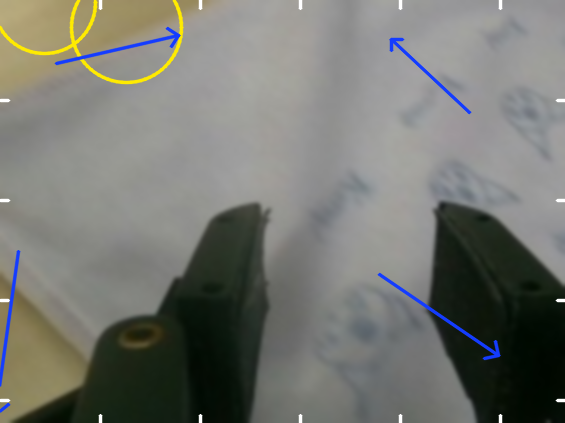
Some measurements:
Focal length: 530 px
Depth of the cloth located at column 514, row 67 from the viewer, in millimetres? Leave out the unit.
195
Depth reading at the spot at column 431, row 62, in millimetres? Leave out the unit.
188
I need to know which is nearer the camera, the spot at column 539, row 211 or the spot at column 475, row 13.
spot at column 539, row 211
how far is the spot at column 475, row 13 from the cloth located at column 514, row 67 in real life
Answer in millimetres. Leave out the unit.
29
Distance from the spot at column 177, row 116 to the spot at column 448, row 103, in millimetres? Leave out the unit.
91
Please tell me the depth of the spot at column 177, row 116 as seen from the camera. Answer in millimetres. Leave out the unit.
156
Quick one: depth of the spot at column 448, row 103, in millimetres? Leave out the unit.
179
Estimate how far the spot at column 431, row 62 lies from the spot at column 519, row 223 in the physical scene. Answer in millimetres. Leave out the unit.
67
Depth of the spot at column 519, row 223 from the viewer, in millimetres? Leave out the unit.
159
